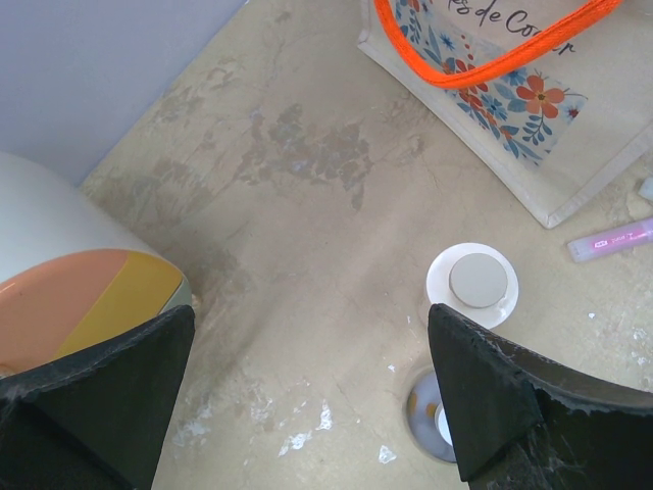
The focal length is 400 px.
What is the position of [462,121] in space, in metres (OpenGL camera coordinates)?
(0.158, 0.153, -0.477)

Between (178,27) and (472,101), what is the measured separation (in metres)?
0.40

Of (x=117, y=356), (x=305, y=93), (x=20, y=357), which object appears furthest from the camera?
(x=305, y=93)

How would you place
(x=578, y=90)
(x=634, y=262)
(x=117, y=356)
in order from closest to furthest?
(x=117, y=356) < (x=578, y=90) < (x=634, y=262)

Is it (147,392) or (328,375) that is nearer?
(147,392)

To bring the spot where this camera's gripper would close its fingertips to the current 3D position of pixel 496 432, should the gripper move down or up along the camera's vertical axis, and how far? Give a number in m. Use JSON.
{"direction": "down", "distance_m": 0.017}

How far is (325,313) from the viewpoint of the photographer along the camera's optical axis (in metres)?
0.45

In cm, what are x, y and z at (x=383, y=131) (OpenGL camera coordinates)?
(6.4, 14.6, -49.3)

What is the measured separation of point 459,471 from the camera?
11.5 centimetres

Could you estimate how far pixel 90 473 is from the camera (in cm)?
8.5

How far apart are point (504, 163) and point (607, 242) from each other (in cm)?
13.5

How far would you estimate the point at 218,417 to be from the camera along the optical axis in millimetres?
433

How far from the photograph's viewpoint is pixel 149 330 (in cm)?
11.4

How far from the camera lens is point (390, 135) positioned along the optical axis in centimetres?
49.0

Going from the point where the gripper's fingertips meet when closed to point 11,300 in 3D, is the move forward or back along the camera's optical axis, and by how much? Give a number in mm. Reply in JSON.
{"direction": "forward", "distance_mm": 94}

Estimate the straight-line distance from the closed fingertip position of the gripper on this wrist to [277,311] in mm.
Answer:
315

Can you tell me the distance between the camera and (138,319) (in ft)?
1.15

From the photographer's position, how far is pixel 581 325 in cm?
40.2

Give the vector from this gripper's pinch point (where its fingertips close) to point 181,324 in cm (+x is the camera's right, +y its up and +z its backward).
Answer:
(-4.3, -0.1, 1.2)

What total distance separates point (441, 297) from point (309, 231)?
0.21 m

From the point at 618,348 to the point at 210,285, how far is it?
1.453 ft

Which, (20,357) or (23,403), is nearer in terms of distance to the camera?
(23,403)

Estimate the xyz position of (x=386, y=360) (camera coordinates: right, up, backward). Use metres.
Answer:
(0.058, -0.120, -0.422)

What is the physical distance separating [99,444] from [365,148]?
0.45m

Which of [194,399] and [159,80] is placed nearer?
[194,399]

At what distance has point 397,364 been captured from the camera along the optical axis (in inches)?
16.51

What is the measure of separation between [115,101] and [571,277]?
59.4 cm
